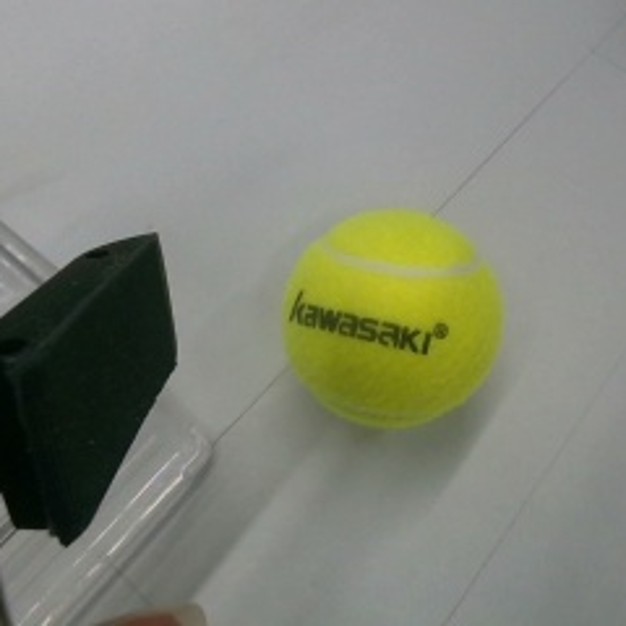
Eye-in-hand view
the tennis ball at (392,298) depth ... 14.5 cm
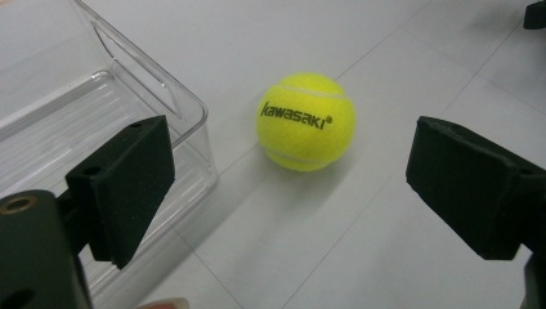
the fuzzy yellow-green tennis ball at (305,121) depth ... 16.1 cm
